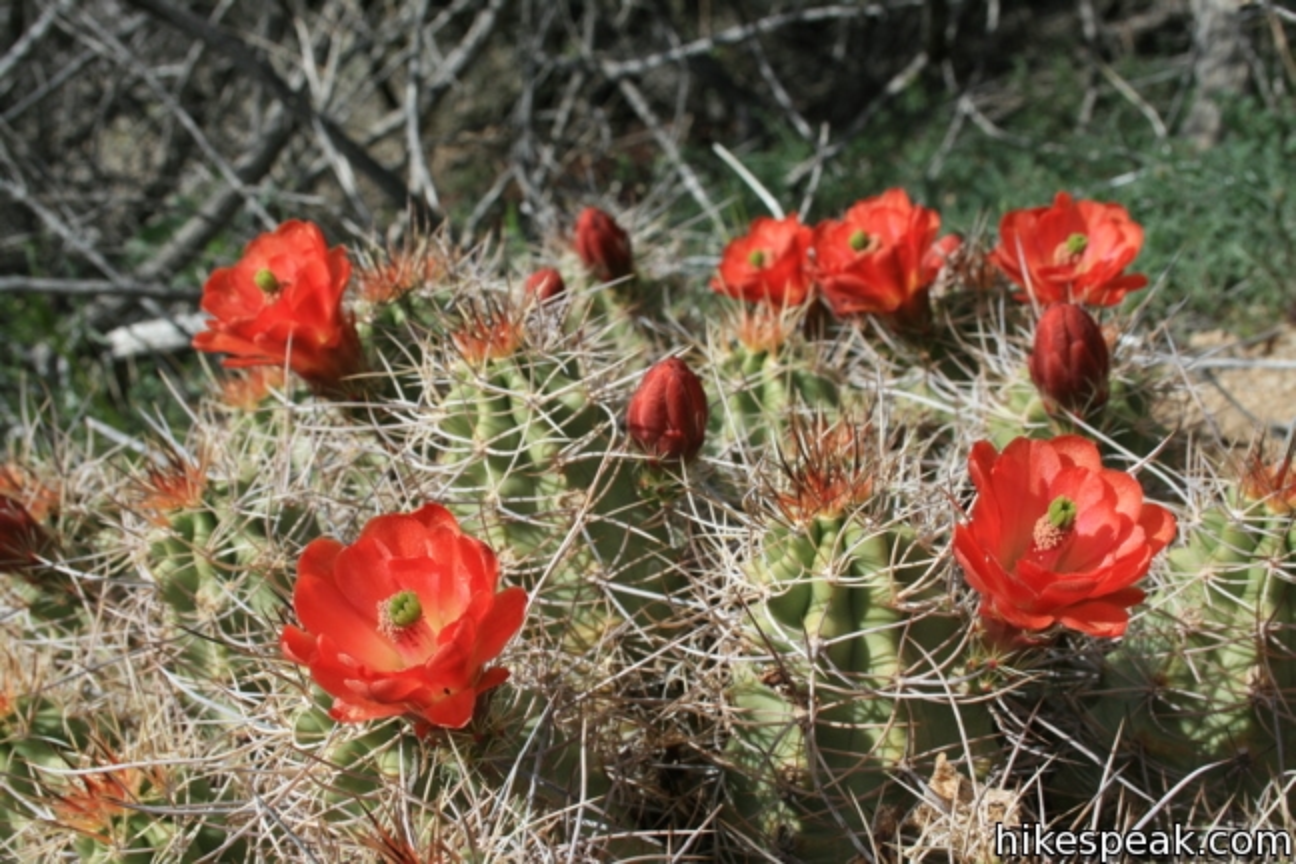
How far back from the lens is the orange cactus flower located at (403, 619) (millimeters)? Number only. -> 388
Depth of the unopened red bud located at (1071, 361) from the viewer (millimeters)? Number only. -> 472
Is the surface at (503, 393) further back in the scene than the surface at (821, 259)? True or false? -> False
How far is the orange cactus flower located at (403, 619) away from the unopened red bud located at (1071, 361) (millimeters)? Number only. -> 194
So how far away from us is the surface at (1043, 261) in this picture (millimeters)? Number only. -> 532
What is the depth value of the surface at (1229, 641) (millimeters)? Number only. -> 438
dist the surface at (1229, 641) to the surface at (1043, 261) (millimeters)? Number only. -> 140
